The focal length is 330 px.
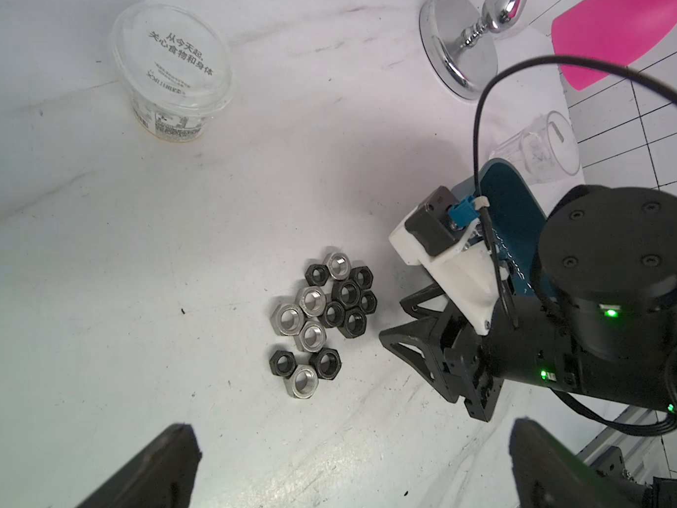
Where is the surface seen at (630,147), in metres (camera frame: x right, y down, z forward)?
(0.578, -0.198, 0.644)

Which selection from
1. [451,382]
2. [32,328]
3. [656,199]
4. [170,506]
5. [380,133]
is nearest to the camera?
[170,506]

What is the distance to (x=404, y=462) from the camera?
12.51 inches

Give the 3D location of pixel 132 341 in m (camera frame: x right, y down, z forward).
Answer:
(-0.134, 0.053, 0.219)

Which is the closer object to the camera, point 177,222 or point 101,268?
point 101,268

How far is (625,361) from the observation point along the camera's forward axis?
16.1cm

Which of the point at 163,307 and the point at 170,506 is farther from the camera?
the point at 163,307

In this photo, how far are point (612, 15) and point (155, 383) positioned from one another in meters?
0.51

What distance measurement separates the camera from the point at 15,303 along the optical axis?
0.19m

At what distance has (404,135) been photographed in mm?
393

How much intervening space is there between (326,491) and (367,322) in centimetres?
13.3

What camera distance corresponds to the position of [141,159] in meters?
0.24

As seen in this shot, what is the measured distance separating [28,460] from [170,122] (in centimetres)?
19.9

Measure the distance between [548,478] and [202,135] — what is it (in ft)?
0.92

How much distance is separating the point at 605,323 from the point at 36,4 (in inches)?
14.86

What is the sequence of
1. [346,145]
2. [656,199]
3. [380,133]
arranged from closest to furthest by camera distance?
1. [656,199]
2. [346,145]
3. [380,133]

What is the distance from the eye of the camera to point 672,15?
310 mm

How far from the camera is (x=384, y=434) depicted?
311 mm

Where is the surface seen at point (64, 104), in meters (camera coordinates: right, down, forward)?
(-0.181, -0.093, 0.220)

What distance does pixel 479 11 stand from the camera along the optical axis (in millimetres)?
550

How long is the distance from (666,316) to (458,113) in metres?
0.39

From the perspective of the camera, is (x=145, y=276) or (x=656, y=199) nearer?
(x=656, y=199)

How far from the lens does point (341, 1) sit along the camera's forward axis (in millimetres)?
375
